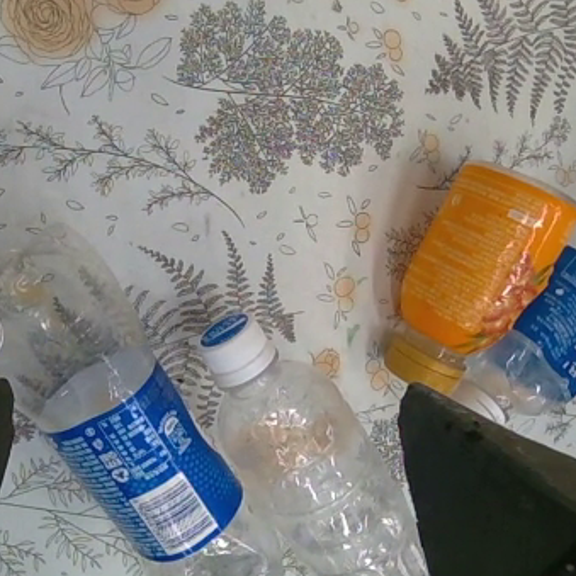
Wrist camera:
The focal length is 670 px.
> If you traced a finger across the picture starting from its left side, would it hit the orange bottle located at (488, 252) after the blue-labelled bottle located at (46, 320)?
Yes.
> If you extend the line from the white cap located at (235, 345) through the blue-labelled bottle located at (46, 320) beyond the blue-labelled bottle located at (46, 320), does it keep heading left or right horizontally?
Left.
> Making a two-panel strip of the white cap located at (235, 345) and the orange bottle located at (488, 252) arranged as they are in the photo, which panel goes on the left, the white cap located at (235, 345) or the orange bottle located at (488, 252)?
The white cap.
